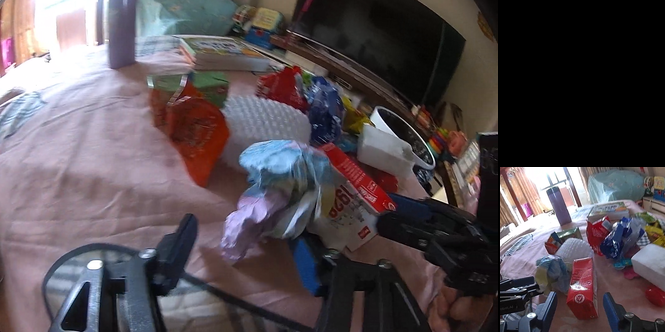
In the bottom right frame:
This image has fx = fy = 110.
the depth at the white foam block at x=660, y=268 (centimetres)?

10.3 centimetres

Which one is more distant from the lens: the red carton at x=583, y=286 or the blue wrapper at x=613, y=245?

The blue wrapper

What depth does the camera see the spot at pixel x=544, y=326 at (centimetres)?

6.2 centimetres

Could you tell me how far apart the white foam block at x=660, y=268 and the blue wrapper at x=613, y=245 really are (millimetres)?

94 millimetres

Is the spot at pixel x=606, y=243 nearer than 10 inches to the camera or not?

Yes

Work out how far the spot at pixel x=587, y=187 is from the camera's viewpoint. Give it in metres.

2.071 metres

